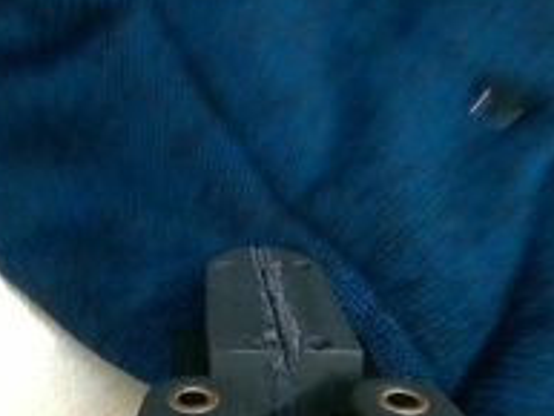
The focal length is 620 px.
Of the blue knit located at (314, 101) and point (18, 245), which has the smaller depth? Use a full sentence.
Of the two, the blue knit located at (314, 101) and point (18, 245), the one nearest the camera is point (18, 245).

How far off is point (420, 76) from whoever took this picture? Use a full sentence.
In camera coordinates, point (420, 76) has a depth of 155 mm.

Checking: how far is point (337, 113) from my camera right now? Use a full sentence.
Point (337, 113) appears at a camera distance of 139 mm.

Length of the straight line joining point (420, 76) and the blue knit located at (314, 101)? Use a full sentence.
Point (420, 76) and the blue knit located at (314, 101) are 31 mm apart.

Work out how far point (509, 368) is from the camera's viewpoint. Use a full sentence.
Point (509, 368) is at a depth of 115 mm.

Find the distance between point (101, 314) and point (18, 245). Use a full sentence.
Measured in 3D, the distance from point (101, 314) to point (18, 245) is 19 mm.

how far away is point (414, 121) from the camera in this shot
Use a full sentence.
The camera depth at point (414, 121) is 143 mm.

